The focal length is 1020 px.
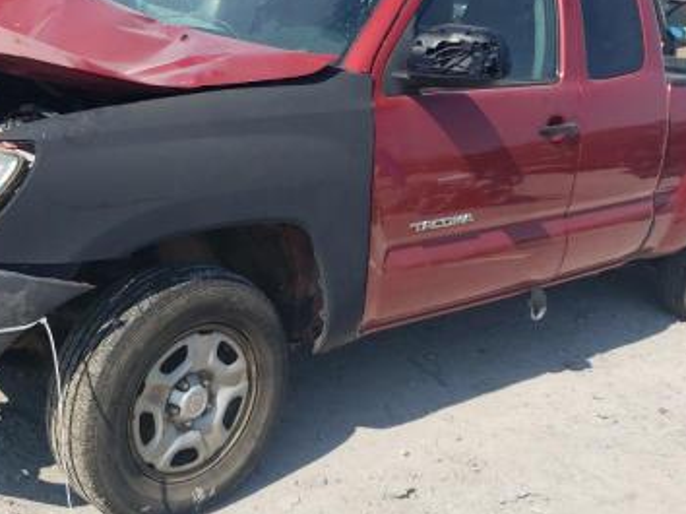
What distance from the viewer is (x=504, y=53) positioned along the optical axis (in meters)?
3.45

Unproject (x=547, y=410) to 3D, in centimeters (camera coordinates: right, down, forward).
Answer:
(87, 65, 442)

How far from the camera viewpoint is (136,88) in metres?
2.87

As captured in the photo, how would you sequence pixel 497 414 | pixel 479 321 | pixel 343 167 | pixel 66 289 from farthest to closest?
1. pixel 479 321
2. pixel 497 414
3. pixel 343 167
4. pixel 66 289

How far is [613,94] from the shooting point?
437cm

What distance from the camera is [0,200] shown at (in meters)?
2.55

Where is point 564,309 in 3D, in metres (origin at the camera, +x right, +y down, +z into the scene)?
(1.22, 0.29, 5.71)

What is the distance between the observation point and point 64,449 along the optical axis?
2.89 m

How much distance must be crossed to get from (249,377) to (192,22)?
1.44 m

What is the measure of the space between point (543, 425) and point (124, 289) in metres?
2.09

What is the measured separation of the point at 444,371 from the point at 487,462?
77cm

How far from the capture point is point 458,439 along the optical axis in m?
4.03

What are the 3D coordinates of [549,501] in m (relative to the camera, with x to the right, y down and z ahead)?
(0.74, 0.87, 3.71)

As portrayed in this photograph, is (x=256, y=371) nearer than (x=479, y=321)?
Yes

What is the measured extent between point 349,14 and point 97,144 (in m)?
1.23

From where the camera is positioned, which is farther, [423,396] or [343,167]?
[423,396]

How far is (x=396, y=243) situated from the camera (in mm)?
3511

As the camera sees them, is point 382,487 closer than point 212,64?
No

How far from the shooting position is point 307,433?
3888 mm

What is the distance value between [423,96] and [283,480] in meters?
1.41

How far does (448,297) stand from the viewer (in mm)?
3864

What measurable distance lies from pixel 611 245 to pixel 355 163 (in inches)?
72.1

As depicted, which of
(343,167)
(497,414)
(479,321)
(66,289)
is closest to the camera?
(66,289)
